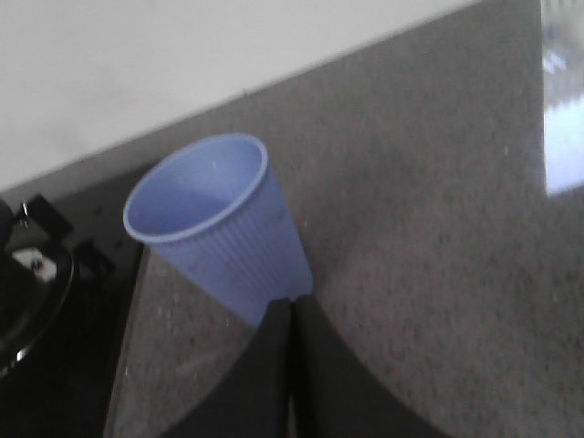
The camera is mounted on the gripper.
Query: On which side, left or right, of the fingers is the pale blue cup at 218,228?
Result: Left.
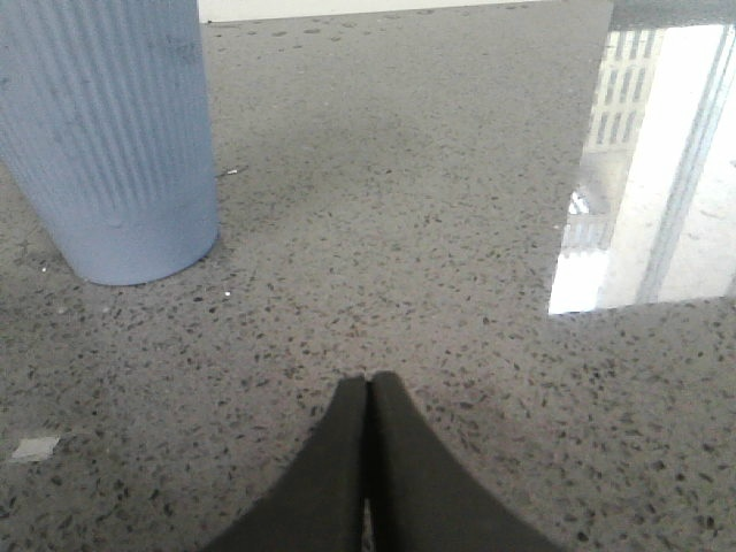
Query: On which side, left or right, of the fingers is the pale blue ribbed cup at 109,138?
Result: Left.
